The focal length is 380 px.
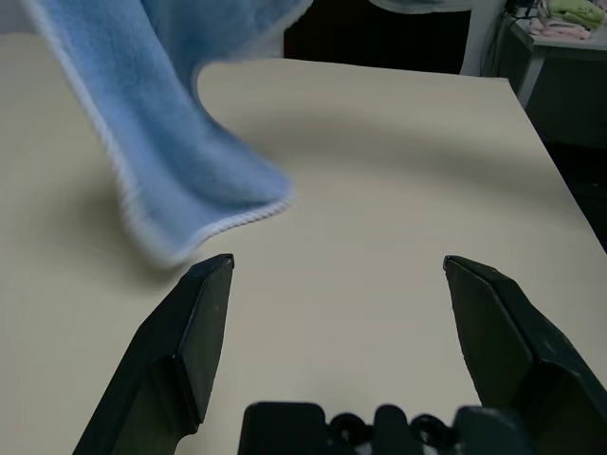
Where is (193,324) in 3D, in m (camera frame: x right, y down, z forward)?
(-0.025, 0.021, 0.085)

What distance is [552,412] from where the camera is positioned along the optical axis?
73 millimetres

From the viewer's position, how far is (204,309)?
9.4 cm

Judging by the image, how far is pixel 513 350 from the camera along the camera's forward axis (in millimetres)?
80

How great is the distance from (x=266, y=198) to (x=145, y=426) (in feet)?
1.009

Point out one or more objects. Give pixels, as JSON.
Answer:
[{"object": "towel", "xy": [162, 142]}]

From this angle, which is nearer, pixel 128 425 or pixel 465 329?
pixel 128 425

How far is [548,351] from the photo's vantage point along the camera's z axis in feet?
0.242

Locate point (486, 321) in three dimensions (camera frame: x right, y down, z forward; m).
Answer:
(0.046, 0.023, 0.093)

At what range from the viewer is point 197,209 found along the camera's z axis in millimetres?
333

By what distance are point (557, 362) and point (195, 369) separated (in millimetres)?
75

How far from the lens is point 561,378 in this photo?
71mm

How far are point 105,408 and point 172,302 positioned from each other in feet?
0.095

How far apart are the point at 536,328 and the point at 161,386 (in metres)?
0.080

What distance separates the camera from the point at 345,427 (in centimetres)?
6.5

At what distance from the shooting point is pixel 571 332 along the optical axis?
0.872ft

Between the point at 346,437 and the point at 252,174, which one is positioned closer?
the point at 346,437

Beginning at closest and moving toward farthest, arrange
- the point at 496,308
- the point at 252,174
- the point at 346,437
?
the point at 346,437
the point at 496,308
the point at 252,174
